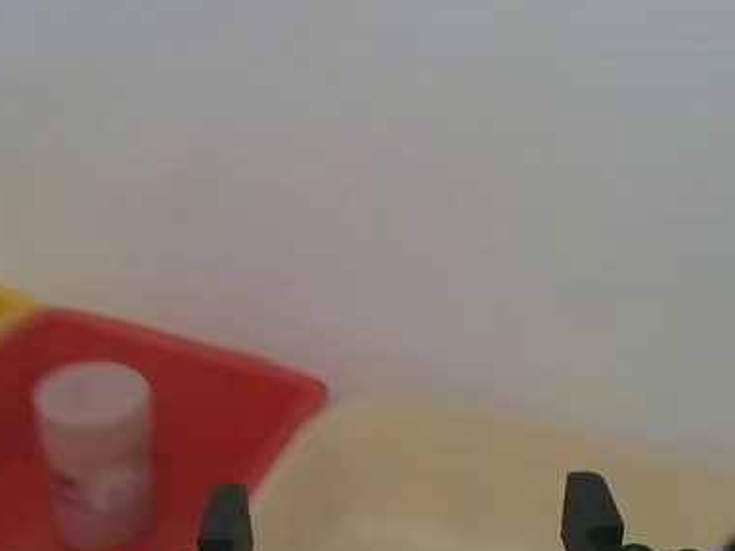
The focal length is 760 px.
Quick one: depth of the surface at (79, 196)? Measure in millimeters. About 468 millimeters.
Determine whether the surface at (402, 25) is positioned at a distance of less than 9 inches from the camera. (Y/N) N
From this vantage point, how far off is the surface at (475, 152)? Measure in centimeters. Around 38.7 centimeters.
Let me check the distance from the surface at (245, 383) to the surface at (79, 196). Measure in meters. About 0.181 meters apart.
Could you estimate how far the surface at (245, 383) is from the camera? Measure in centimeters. Around 37.5 centimeters.
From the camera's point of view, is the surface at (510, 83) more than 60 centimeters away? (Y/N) N
